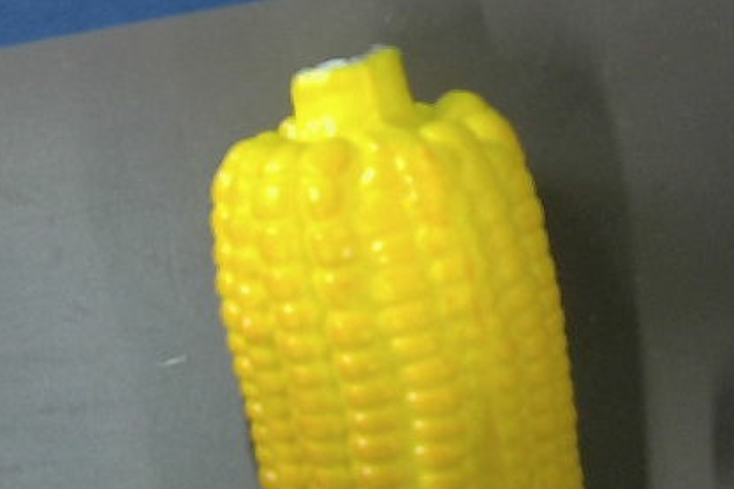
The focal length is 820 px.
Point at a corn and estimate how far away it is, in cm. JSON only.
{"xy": [393, 319], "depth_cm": 10.7}
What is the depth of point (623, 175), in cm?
14.8
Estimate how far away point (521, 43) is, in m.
0.14
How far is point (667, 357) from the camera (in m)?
0.15
